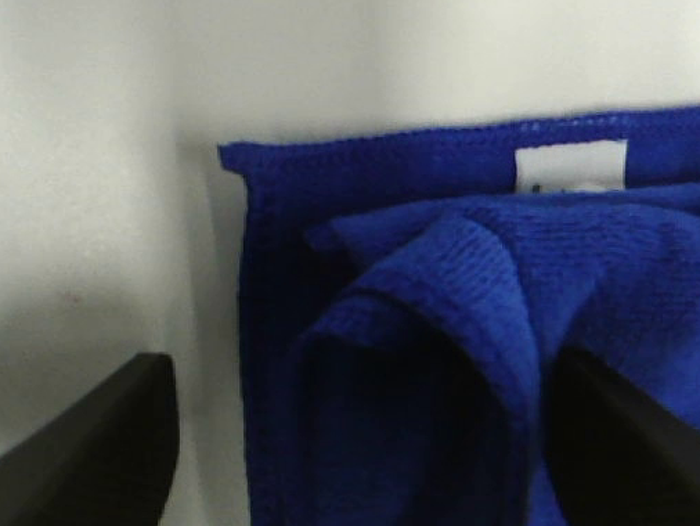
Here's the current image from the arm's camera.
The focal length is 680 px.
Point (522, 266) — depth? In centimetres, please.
Looks like 11.4 centimetres.
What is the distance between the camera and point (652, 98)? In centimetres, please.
Around 14.4 centimetres.
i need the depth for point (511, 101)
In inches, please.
About 5.4 inches from the camera.
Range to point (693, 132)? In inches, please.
Maybe 5.7 inches.
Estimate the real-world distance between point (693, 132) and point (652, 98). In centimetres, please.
I'd say 1.1 centimetres.
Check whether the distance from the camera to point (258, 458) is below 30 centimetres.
Yes
